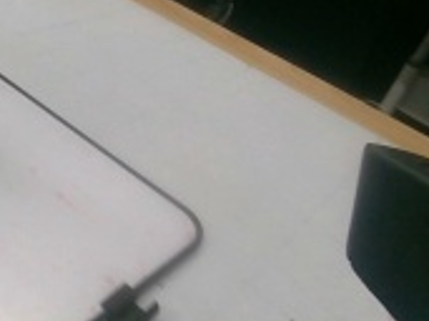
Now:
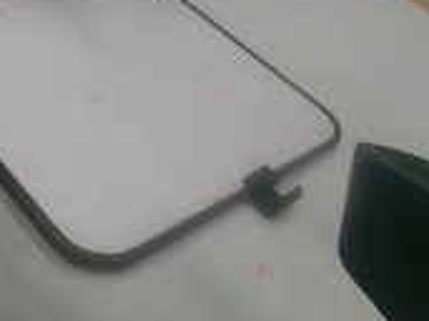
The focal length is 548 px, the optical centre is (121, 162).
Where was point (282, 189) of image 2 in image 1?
[142, 304]
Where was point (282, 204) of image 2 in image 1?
out of view
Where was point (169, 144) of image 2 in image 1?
[29, 275]
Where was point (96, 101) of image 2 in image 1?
out of view
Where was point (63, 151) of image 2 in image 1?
out of view
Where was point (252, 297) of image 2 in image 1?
out of view
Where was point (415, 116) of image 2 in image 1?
[276, 201]
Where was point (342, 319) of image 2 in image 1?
out of view
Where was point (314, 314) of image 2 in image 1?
out of view
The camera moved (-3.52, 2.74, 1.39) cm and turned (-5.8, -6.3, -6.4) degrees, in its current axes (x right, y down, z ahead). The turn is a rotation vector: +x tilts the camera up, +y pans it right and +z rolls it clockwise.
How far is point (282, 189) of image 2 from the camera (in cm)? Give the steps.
Match in image 1: (142, 304)
Lens distortion: small
Corrected for the turn = (142, 304) rotated by (5.8, 6.3, 6.4) degrees = (189, 252)
Shift in x = 189 - 282 = -93 px
Pixels from centre = 189 - 121 = 68 px
Depth = (focal length * move right - pixels from centre * move ahead) / shift = (548 * (-3.52) - 68 * 1.39) / (-93) = (-1928.96 - 94.52) / (-93) = -2023.48 / (-93) = 21.8 cm
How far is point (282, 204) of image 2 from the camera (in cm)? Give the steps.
Match in image 1: out of view, so can't triangulate
Depth by eye ~ 20.6 cm
